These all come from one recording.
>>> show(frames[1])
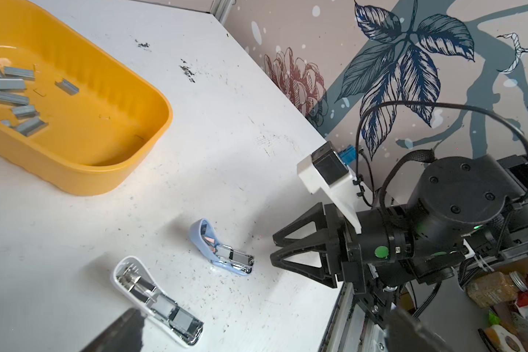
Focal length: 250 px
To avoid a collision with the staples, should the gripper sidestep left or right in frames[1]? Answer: right
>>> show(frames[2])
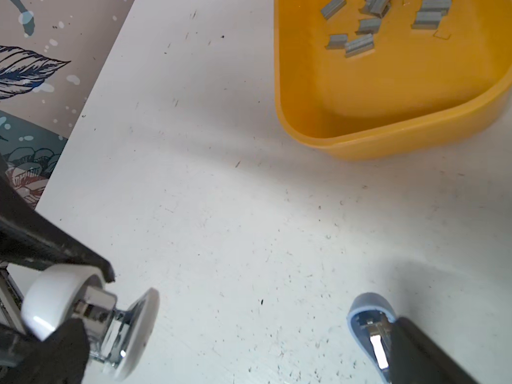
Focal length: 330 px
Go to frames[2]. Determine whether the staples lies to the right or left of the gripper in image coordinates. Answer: right
